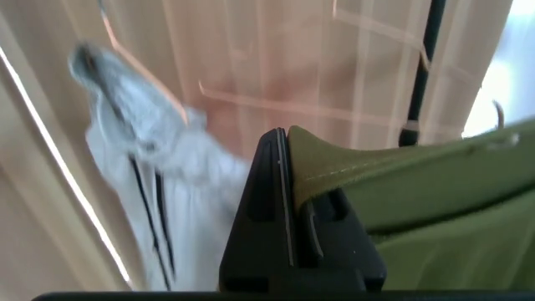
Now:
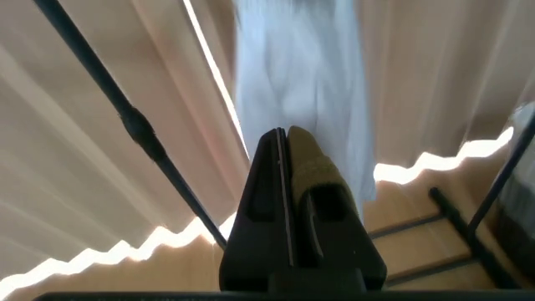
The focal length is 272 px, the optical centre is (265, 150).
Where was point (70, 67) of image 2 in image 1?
out of view
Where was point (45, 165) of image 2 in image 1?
out of view
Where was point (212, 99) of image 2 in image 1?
[72, 221]
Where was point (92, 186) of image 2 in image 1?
out of view
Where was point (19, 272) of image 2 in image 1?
out of view
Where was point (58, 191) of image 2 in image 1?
out of view
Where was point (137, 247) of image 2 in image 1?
out of view
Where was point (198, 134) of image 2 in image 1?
[50, 262]
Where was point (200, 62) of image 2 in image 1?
[54, 182]
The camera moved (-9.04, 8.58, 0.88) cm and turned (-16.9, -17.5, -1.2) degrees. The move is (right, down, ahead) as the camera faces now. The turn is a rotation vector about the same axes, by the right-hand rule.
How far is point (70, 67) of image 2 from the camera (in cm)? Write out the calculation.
Same point in image 1: out of view, so can't triangulate
Depth by eye ≈ 57.7 cm
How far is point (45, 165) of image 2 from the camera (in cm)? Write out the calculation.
Same point in image 1: out of view, so can't triangulate
Depth by eye ≈ 76.2 cm
